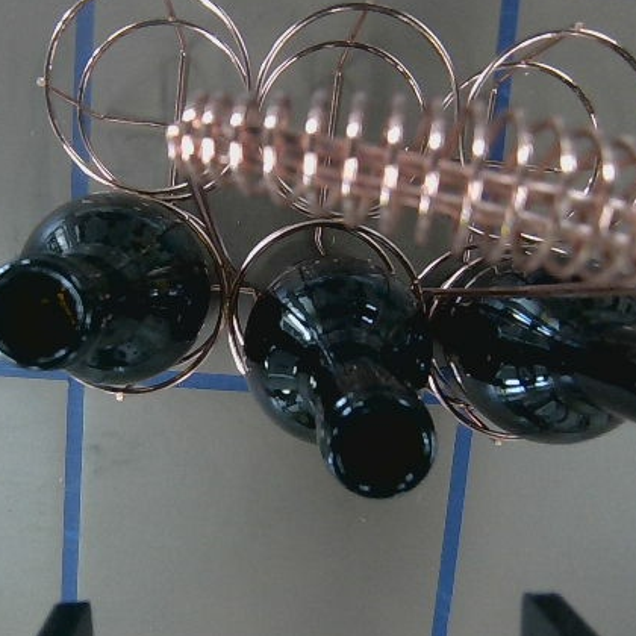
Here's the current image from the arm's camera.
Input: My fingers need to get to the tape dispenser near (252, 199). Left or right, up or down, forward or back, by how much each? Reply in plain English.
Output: I don't see the tape dispenser anywhere in the frame.
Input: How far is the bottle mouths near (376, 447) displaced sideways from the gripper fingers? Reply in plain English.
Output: The arm's lateral step to align the jaws with the bottle mouths near (376, 447) is 19 mm to the right.
